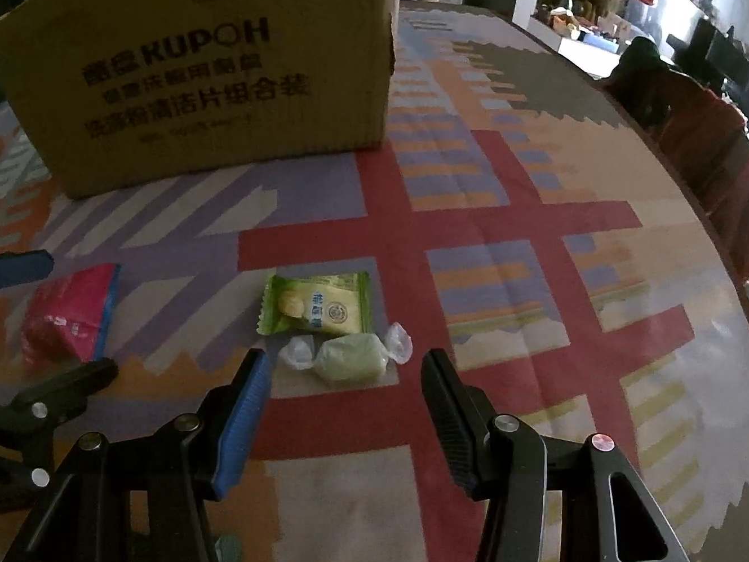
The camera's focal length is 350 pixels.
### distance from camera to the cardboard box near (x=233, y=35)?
13.2 cm

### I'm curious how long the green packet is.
4.7 cm

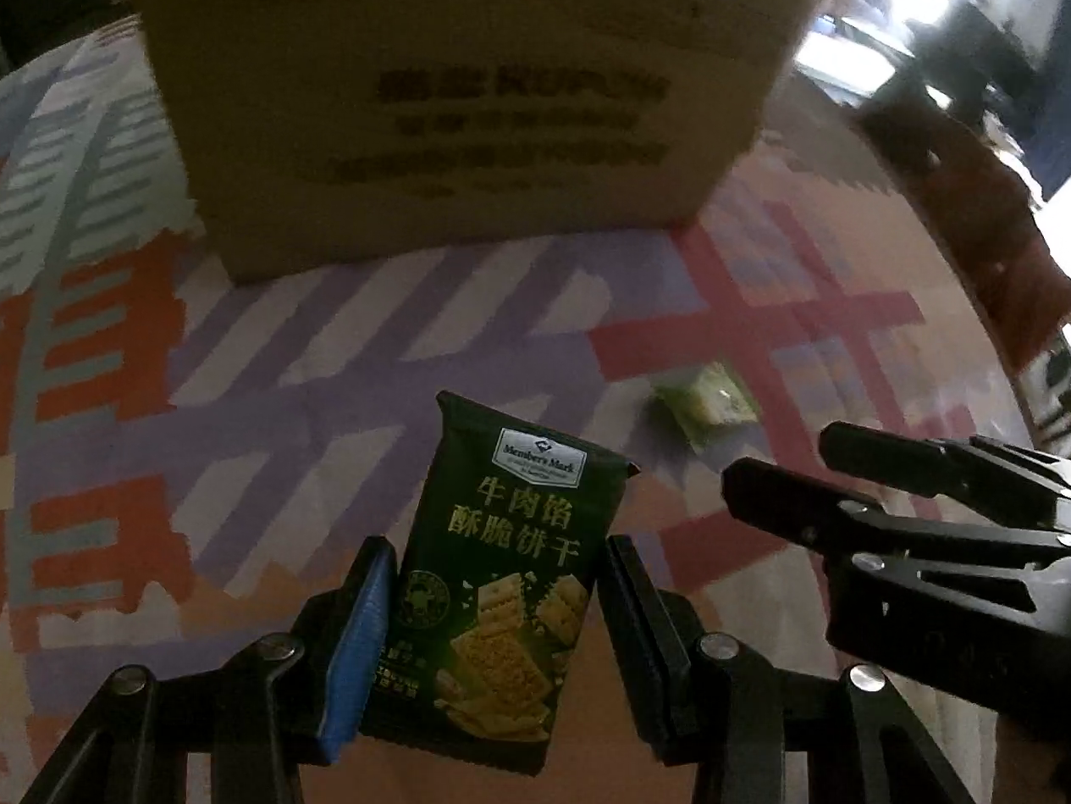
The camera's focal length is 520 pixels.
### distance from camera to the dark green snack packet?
11.6 cm

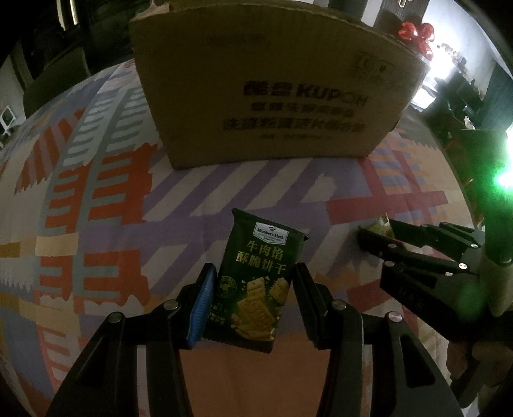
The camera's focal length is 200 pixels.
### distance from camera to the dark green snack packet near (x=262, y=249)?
11.6 cm

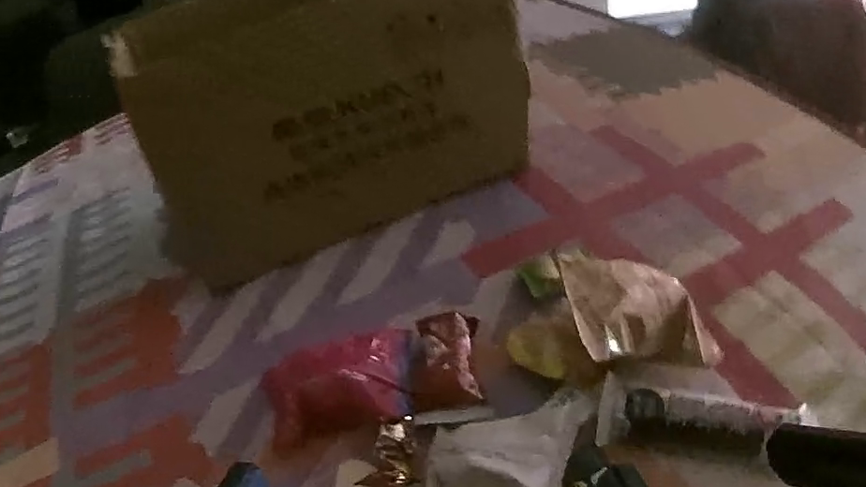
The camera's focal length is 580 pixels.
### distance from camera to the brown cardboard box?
28.5 cm

